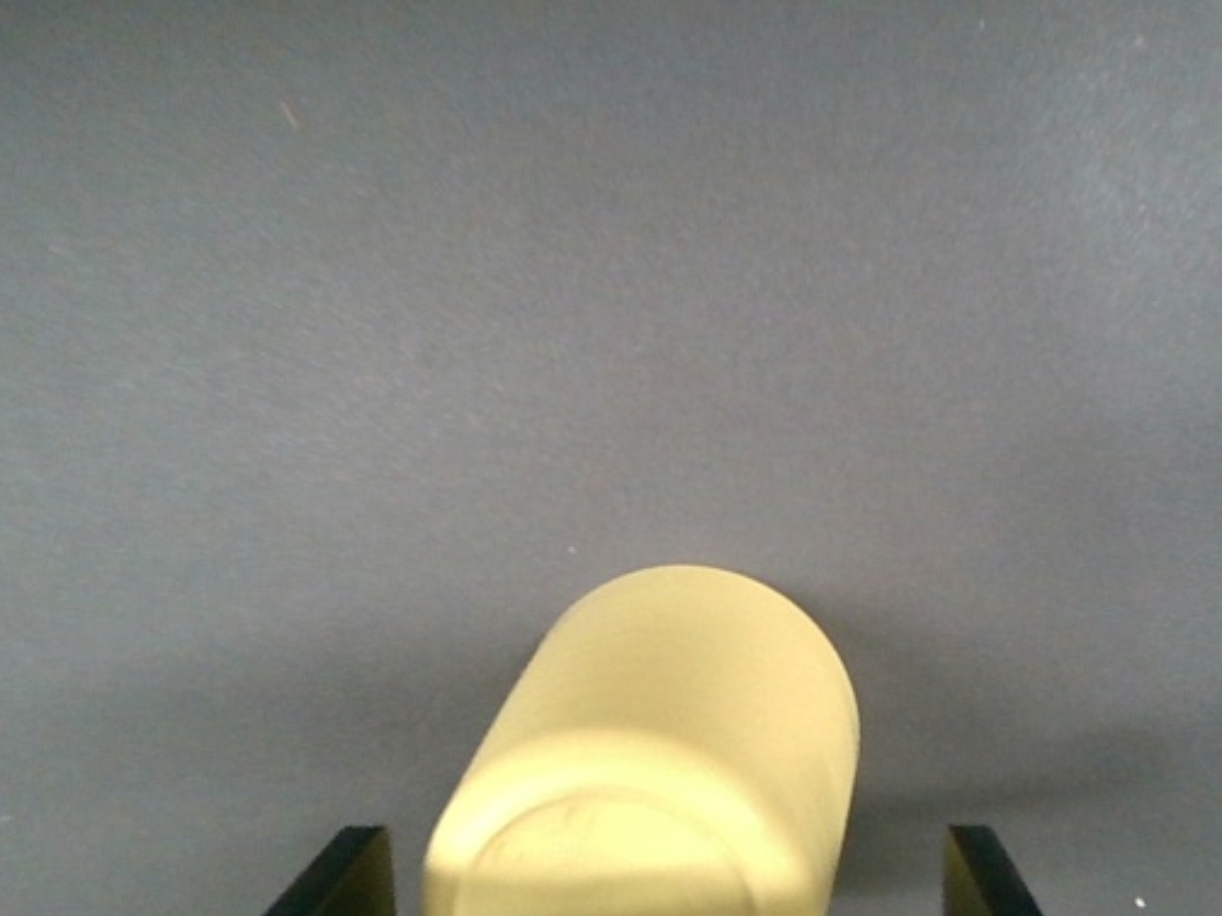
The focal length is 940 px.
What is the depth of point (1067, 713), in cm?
20.2
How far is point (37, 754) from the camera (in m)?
0.222
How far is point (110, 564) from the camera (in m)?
0.214
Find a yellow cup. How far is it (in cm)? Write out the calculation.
Location: (637, 839)
Endpoints: (458, 791), (832, 879)
Size in pixels = sqrt((832 - 458)**2 + (879 - 791)**2) = 384 px
Real size ~ 5.4 cm
Depth = focal length * real size / size in pixels = 940 * 5.4 / 384 = 13.2 cm
